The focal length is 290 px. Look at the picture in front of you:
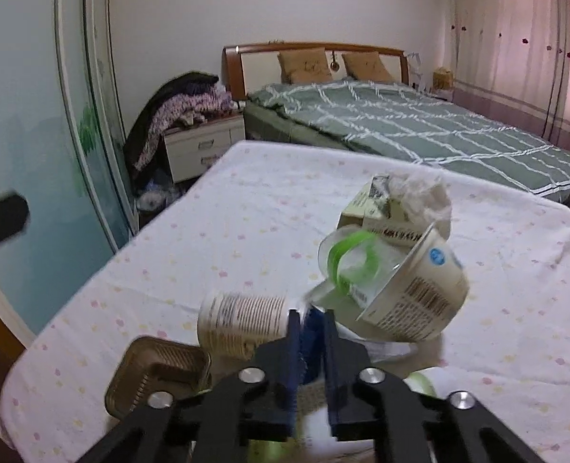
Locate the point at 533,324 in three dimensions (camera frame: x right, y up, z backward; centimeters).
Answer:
(24.2, -8.8, -19.7)

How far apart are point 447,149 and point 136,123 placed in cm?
204.0

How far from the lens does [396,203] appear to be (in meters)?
0.32

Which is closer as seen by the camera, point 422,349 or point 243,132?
point 422,349

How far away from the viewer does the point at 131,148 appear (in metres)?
1.90

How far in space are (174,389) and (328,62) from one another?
2752 millimetres

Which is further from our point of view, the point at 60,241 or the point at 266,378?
the point at 60,241

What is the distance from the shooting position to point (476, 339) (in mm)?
199

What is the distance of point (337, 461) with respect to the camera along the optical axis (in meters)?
0.11

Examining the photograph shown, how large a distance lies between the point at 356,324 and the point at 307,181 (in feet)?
0.86

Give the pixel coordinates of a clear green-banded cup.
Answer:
(350, 260)

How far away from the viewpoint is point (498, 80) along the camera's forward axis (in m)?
2.14

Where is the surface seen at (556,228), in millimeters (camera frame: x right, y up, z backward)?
(407, 12, -297)

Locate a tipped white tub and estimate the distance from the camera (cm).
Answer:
[422, 288], 16.8 cm

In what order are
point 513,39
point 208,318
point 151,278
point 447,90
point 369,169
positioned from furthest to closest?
point 447,90, point 513,39, point 369,169, point 151,278, point 208,318

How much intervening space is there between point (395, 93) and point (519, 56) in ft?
4.93

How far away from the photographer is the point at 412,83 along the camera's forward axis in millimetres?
2865

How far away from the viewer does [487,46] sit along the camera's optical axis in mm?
2095

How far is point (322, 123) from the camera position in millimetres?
1446
